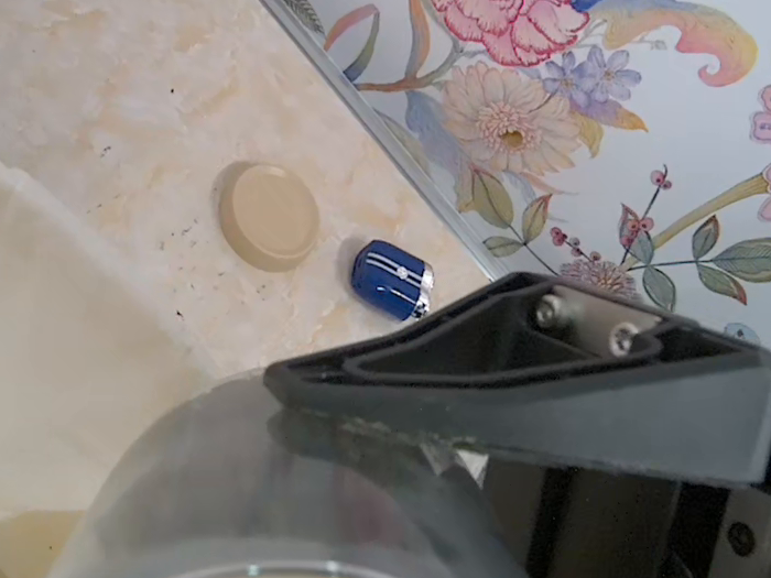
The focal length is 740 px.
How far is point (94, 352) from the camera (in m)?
0.218
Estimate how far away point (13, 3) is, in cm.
56.2
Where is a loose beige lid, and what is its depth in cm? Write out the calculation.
Position in the image: (270, 211)
Edges: (267, 162), (267, 271)
Apparent size = 271 − 162 = 109 px
True size ≈ 8.6 cm
Distance from the camera = focal length × true size ÷ apparent size = 740 × 8.6 ÷ 109 = 58.4 cm
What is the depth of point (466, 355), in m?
0.147
